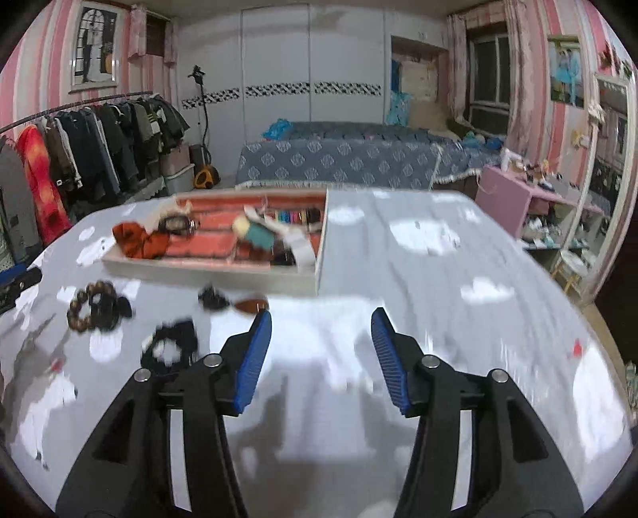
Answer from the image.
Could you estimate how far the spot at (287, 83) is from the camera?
2.7 m
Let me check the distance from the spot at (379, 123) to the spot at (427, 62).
1.4 m
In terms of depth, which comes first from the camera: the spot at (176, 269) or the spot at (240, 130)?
the spot at (176, 269)
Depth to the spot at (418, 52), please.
2.5 m
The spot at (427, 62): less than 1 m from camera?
no
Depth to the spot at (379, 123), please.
3.0 m
